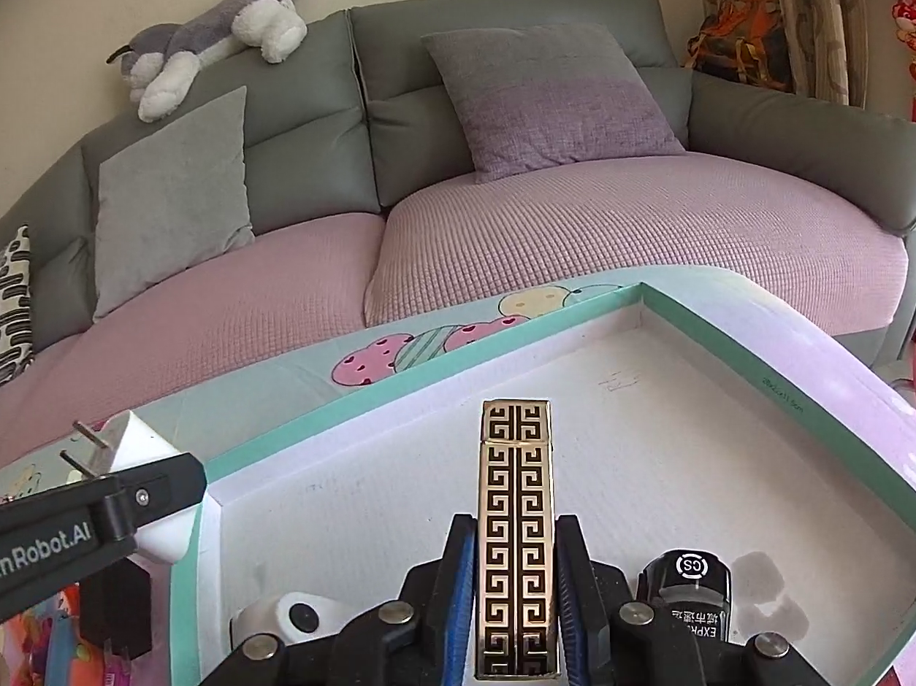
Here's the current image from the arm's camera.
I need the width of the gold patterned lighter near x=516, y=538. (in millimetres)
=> 19
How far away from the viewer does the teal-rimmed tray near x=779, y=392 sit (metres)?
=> 0.185
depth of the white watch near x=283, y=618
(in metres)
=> 0.107
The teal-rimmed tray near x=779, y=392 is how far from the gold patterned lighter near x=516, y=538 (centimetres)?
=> 15.2
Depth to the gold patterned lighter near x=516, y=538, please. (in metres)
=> 0.110
